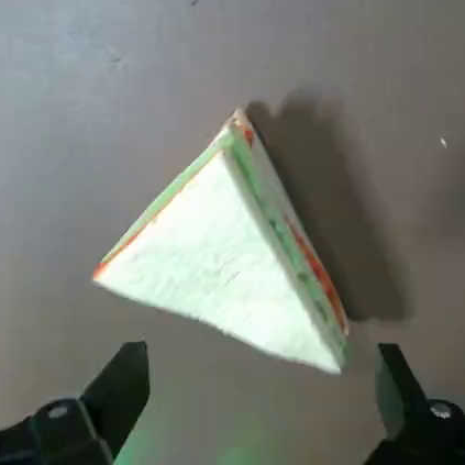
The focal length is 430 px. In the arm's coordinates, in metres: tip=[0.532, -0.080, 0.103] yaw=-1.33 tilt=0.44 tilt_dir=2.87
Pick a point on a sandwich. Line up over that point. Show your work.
Sandwich: at (233, 256)
Going straight down, the gripper lands at: (303, 243)
Gap right in the image ≈ -0.030 m
Gap up in the image ≈ 0.000 m
Image right, in the arm's axes = (cos(yaw), sin(yaw)) = (cos(-1.33), sin(-1.33)) = (0.238, -0.971)
Image up, in the arm's axes = (-sin(yaw), cos(yaw)) = (0.971, 0.238)
Move = gap right × image right + gap up × image up = -0.030 × (0.238, -0.971) + 0.000 × (0.971, 0.238) = (-0.007, 0.029) m
Target = tip + move = (0.532, -0.080) + (-0.007, 0.029) = (0.525, -0.051) m
Distance to move = √((-0.007)² + 0.029²) = 0.030 m
Lined up before the move (within 0.02 m)? 0.030 ≥ 0.02, so no
